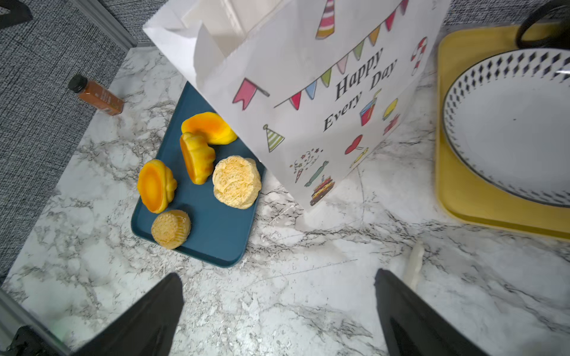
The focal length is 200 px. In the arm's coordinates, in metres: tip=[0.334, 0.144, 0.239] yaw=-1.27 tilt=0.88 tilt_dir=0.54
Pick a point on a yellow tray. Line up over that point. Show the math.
Yellow tray: pixel (472, 199)
Spot straight below the gripper: (321, 268)
Error right in the image ~ 0.209 m
Error up in the image ~ 0.083 m
Image right, in the arm's axes = (cos(yaw), sin(yaw)) = (cos(-1.27), sin(-1.27)) = (0.296, -0.955)
Image up, in the arm's axes = (-sin(yaw), cos(yaw)) = (0.955, 0.296)
Move = error right * image right + error up * image up = 0.209 * (0.296, -0.955) + 0.083 * (0.955, 0.296) = (0.141, -0.175) m
Goal = tip + move = (0.334, 0.144) + (0.141, -0.175) = (0.475, -0.031) m
Length of the move = sqrt(0.141**2 + (-0.175)**2) = 0.225 m
Already lined up (within 0.02 m)? 0.225 >= 0.02, so no
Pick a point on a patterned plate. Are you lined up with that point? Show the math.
Patterned plate: pixel (507, 99)
Spot straight below the gripper: (321, 268)
Error right in the image ~ 0.288 m
Error up in the image ~ 0.215 m
Image right, in the arm's axes = (cos(yaw), sin(yaw)) = (cos(-1.27), sin(-1.27)) = (0.296, -0.955)
Image up, in the arm's axes = (-sin(yaw), cos(yaw)) = (0.955, 0.296)
Move = error right * image right + error up * image up = 0.288 * (0.296, -0.955) + 0.215 * (0.955, 0.296) = (0.291, -0.211) m
Goal = tip + move = (0.334, 0.144) + (0.291, -0.211) = (0.625, -0.067) m
Length of the move = sqrt(0.291**2 + (-0.211)**2) = 0.359 m
Lined up (within 0.02 m)? 0.359 >= 0.02, so no
